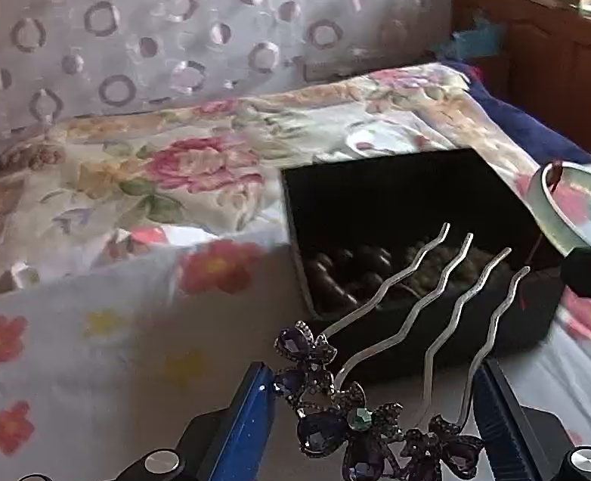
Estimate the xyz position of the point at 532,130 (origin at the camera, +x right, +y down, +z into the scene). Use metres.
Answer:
(0.572, -0.277, 1.013)

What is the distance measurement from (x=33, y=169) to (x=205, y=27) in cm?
106.9

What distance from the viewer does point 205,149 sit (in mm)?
1062

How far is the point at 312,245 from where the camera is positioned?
29.4 cm

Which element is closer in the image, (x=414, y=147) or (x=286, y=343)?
(x=286, y=343)

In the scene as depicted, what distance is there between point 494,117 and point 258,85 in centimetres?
118.0

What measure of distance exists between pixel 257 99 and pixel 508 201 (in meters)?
1.105

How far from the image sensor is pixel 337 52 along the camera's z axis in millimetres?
1966

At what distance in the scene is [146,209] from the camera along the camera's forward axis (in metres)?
0.864

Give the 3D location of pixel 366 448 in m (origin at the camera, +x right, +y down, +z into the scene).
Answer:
(0.016, 0.051, 0.104)

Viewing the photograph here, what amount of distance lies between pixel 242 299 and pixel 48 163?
959 mm

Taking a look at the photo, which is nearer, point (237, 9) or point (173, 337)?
point (173, 337)

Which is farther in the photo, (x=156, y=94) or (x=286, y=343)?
(x=156, y=94)

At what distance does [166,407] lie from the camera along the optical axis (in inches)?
8.63

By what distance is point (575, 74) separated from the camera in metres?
1.371

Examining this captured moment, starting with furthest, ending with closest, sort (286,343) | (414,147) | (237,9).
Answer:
(237,9), (414,147), (286,343)

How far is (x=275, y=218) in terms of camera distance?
2.631ft

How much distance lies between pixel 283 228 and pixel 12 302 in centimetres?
21.1

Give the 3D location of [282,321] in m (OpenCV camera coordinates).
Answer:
(-0.008, 0.045, 0.258)

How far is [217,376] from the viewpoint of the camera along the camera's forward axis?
0.232 metres

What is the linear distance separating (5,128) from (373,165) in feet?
6.599

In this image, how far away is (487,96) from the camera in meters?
1.166

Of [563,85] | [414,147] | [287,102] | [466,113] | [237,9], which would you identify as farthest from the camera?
[237,9]
